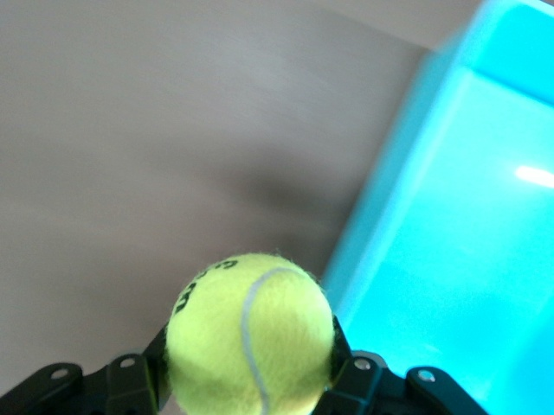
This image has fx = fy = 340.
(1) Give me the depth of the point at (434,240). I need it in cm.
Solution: 32.5
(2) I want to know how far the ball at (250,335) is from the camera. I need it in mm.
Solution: 107
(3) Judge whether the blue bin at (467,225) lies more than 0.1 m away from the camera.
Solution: Yes
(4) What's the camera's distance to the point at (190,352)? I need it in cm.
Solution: 10.9
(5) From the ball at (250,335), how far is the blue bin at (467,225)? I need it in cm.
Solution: 28.9
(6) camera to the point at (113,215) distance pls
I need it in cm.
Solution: 32.2
